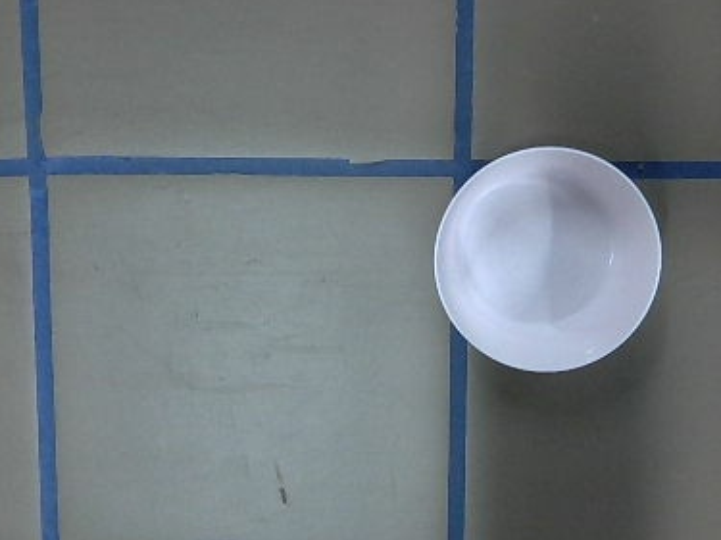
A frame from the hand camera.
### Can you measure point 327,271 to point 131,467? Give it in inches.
The distance separating point 327,271 and point 131,467 is roughly 6.7 in.

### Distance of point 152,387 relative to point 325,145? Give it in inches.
The real-world distance between point 325,145 and point 152,387 is approximately 6.9 in.

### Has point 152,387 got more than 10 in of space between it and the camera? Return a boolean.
true

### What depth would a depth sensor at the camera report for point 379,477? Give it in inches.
Point 379,477 sits 21.4 in from the camera.

